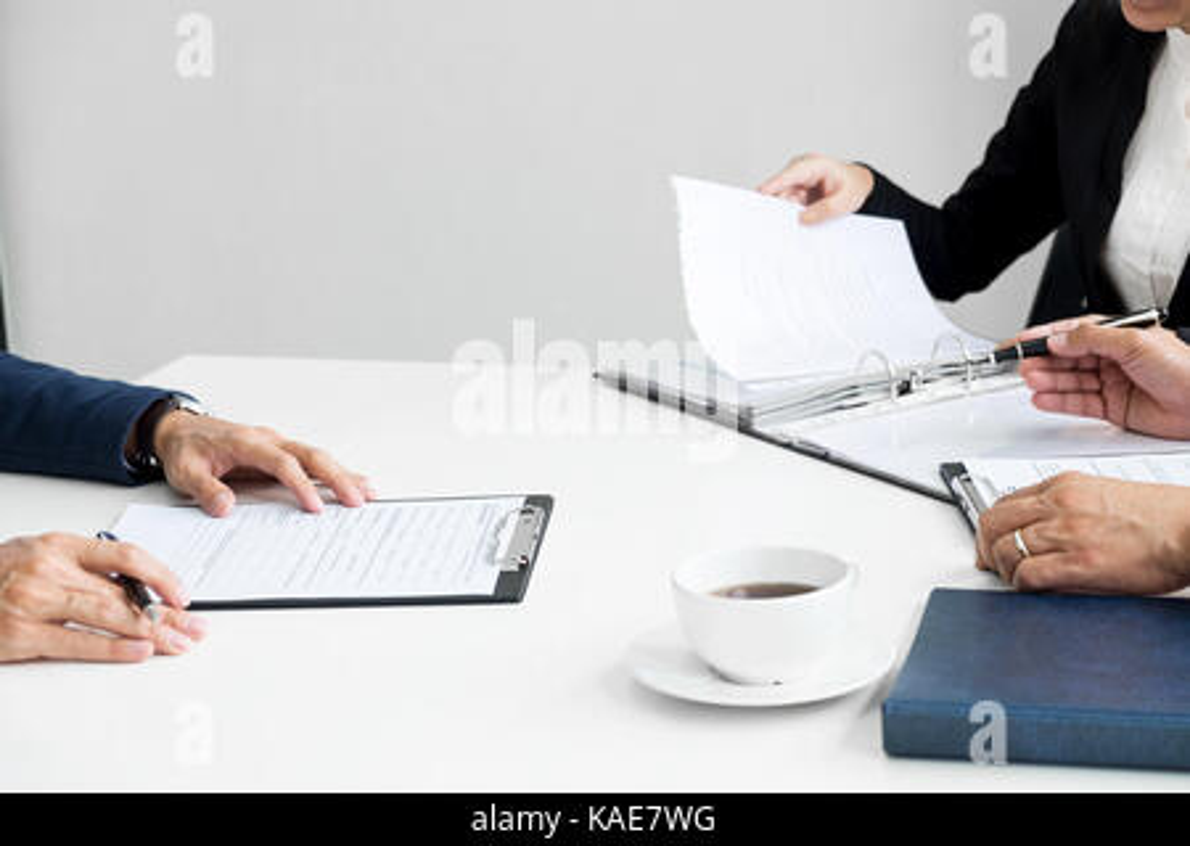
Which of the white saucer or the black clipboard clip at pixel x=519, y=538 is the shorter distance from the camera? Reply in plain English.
The white saucer, it seems.

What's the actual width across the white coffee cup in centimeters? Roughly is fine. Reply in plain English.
10 centimetres

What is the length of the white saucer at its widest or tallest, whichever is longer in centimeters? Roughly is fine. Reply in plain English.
close to 15 centimetres

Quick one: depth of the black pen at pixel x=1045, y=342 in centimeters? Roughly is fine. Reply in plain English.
197 centimetres or so.

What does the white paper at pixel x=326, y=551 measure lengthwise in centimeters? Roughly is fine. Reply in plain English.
close to 26 centimetres

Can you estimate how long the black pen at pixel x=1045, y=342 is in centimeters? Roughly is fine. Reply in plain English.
About 15 centimetres.

